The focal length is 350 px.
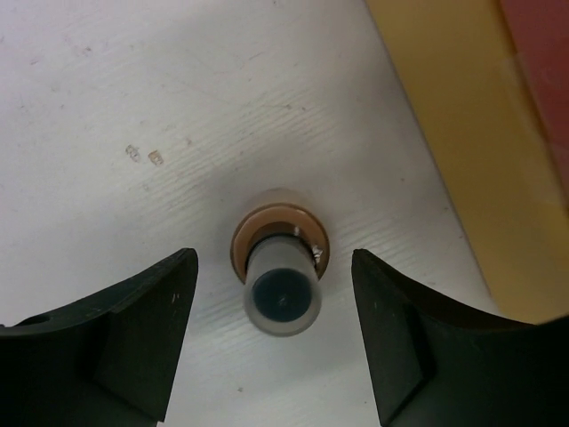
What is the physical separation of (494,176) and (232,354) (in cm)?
15.1

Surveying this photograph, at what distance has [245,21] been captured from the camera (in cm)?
15.8

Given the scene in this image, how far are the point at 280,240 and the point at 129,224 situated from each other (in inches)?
4.14

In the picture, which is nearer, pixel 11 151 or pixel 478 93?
pixel 478 93

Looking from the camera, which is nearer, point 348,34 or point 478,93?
point 478,93

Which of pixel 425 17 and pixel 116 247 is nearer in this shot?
pixel 425 17

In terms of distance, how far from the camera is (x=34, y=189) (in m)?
0.17

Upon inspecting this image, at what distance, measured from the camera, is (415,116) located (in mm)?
167

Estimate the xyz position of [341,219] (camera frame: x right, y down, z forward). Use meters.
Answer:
(0.028, 0.001, 0.176)

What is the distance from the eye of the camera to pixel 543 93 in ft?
0.29

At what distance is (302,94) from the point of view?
164 millimetres

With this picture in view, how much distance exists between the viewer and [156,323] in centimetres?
10.6

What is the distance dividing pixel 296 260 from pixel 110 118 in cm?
12.8

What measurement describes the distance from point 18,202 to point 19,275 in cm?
3.8

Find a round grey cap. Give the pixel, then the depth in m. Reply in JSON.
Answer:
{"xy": [280, 298], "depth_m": 0.085}

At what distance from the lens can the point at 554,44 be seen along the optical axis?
0.261ft

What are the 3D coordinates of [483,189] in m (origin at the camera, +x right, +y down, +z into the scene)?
(0.079, -0.012, 0.138)

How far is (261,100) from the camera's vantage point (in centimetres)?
16.4
